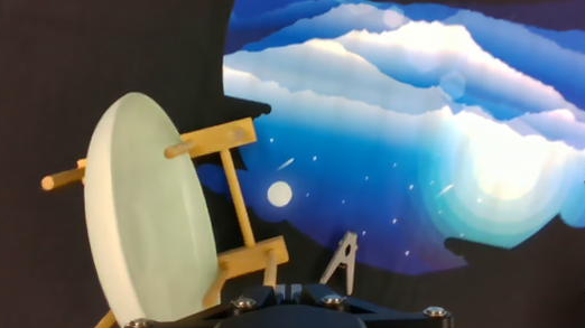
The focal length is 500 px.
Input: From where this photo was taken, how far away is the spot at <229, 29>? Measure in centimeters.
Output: 45.2 cm
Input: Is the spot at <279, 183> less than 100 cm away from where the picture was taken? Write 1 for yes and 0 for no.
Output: 1
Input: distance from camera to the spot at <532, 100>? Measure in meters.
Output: 0.464 m
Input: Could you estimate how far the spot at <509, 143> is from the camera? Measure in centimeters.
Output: 46.7 cm
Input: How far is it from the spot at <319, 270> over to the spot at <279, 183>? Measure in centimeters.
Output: 9.0 cm
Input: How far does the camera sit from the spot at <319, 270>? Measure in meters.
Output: 0.471 m
